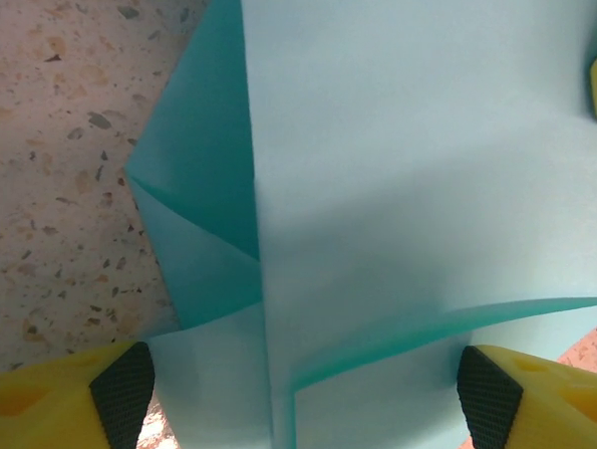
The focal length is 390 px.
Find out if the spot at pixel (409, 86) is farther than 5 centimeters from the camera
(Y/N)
Y
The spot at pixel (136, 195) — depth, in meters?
Estimated at 0.095 meters.
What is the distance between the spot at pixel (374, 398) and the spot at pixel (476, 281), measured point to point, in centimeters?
Roughly 3.8 centimeters in a straight line.
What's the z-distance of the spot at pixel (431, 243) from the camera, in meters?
About 0.087 meters from the camera.
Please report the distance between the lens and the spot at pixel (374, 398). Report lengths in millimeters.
Close to 97 millimeters.
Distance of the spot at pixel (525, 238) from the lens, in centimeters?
Looks like 8.9 centimeters.
